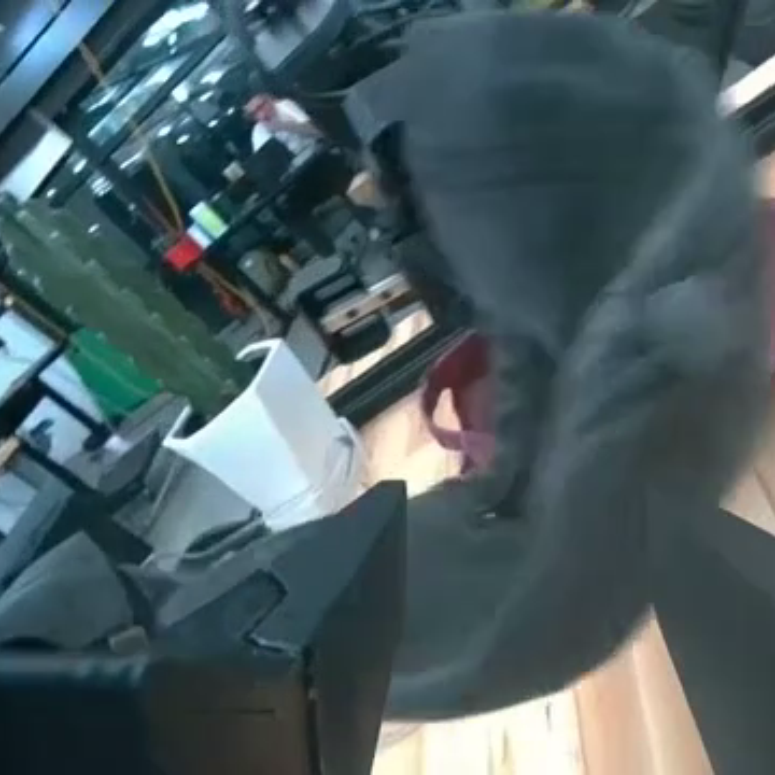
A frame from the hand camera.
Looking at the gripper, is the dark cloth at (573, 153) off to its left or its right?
Right.

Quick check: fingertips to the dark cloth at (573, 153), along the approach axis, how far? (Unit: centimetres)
Approximately 8.8 cm.

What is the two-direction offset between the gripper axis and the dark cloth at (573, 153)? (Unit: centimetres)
Right: 1.7 cm / up: 5.2 cm.

